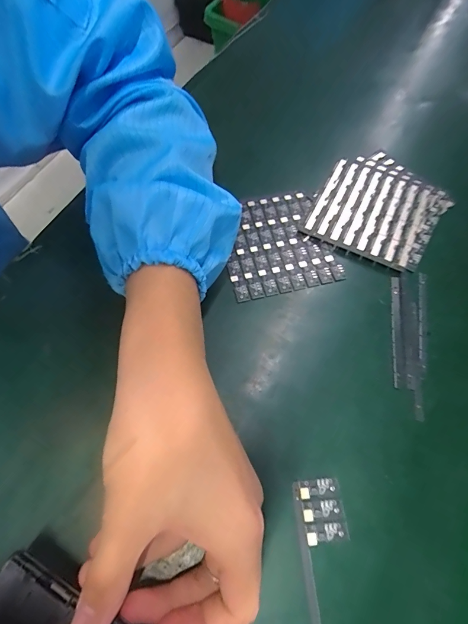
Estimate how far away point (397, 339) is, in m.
0.263
